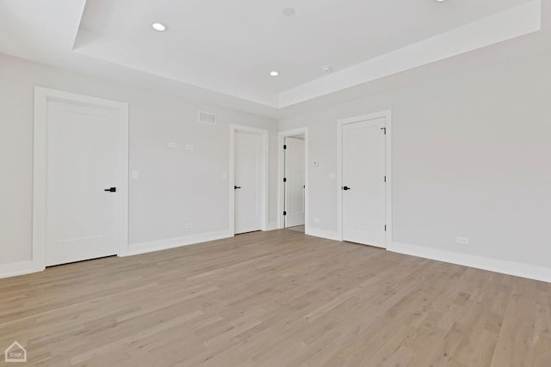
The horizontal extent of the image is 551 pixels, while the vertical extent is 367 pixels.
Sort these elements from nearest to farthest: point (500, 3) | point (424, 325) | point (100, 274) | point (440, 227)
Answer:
point (424, 325) → point (500, 3) → point (100, 274) → point (440, 227)

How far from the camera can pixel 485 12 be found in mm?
2646

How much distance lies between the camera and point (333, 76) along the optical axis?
4207 millimetres

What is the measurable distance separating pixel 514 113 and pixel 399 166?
1489mm

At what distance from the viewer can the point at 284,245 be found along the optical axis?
15.0 ft

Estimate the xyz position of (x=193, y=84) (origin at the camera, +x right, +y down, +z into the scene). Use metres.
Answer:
(-1.27, -1.53, 3.95)

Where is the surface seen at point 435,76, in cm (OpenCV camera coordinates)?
(228, -152, 365)

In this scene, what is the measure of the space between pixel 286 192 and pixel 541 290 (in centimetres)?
448

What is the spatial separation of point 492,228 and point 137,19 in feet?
16.2

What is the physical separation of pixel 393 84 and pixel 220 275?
12.2ft

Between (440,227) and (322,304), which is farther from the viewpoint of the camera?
(440,227)

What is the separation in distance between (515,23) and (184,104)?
4522 mm

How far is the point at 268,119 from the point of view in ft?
19.4

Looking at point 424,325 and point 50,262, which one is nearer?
point 424,325

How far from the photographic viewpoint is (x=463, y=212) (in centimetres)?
353

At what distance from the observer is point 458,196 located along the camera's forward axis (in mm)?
3568

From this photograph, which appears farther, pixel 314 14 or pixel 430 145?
pixel 430 145

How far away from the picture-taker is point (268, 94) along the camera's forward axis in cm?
500

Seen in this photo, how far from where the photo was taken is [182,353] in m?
1.72

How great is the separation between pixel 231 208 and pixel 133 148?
2.09 meters

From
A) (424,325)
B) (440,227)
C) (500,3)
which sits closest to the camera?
(424,325)

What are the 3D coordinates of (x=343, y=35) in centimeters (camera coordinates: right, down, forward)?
(82, -178, 307)

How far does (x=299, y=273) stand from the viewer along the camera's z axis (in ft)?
10.5
